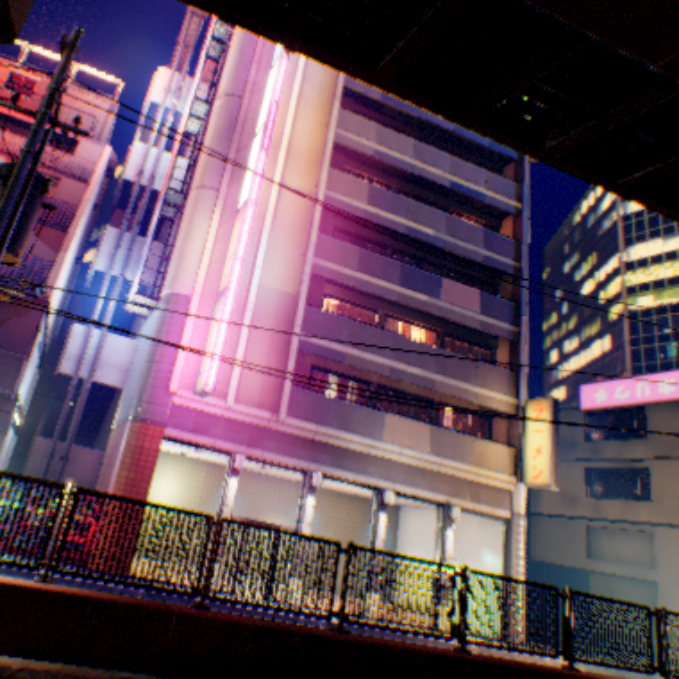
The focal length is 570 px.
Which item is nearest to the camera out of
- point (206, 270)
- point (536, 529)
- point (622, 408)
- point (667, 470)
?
point (206, 270)

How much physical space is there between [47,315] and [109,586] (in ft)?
27.8

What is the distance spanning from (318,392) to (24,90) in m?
19.0

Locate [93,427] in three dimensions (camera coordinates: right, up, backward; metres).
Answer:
(-12.13, -4.32, -27.25)

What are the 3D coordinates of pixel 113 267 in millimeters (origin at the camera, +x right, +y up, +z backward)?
(-9672, 3095, -23100)

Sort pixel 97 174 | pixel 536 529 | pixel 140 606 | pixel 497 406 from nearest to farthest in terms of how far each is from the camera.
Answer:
pixel 140 606
pixel 97 174
pixel 497 406
pixel 536 529

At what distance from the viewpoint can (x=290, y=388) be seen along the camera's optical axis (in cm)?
2073

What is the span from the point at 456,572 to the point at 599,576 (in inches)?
1226

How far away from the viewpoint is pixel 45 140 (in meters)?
9.02

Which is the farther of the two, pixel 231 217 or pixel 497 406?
pixel 497 406

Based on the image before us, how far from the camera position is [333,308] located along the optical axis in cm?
2512

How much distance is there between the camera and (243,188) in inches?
825

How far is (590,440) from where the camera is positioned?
3492 centimetres

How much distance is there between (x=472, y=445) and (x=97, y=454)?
14707mm

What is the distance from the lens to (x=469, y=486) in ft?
77.9

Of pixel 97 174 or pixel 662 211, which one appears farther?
pixel 97 174

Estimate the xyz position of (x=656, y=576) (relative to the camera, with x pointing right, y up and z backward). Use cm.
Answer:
(1418, -1059, -3005)

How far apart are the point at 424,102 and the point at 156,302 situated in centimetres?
1438

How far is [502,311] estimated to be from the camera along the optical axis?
86.4ft

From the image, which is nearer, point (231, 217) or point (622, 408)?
point (231, 217)

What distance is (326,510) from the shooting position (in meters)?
28.7

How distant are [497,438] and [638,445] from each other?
33.9 feet

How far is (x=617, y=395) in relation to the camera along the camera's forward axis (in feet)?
110
